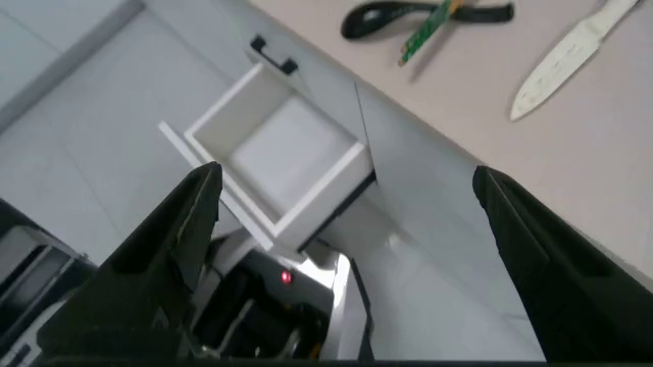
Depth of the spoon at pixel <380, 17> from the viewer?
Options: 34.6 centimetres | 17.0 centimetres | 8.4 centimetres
34.6 centimetres
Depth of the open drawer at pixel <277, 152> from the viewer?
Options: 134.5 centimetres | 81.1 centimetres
81.1 centimetres
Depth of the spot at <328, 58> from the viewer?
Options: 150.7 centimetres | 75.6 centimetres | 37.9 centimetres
37.9 centimetres
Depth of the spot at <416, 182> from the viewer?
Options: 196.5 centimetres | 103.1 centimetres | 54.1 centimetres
54.1 centimetres
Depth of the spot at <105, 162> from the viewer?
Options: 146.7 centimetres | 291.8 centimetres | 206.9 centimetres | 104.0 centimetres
146.7 centimetres
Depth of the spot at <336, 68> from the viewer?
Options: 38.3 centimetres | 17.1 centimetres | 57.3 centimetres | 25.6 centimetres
38.3 centimetres
